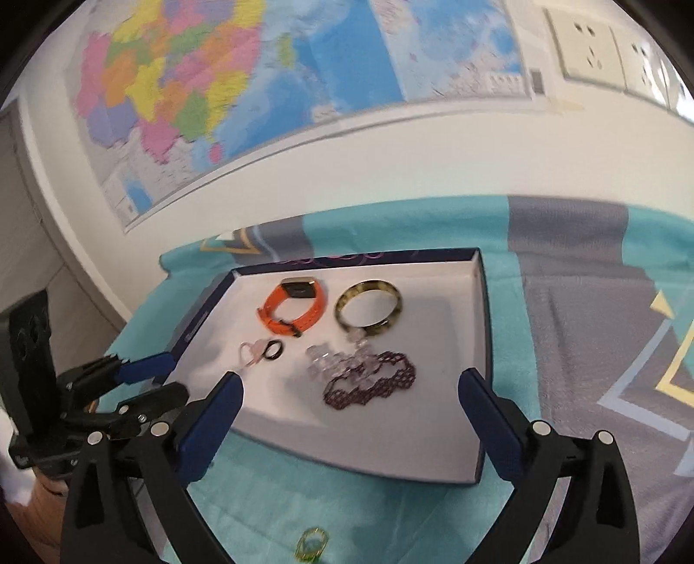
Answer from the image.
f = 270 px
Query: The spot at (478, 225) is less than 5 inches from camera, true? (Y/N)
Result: N
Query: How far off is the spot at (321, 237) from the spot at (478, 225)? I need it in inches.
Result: Straight line: 7.7 inches.
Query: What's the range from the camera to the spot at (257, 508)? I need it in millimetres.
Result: Maybe 136 millimetres.
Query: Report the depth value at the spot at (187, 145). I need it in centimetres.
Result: The camera is 31.4 centimetres from the spot at (187, 145).
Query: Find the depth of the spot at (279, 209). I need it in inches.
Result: About 14.2 inches.
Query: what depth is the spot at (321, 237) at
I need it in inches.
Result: It's about 13.5 inches away.
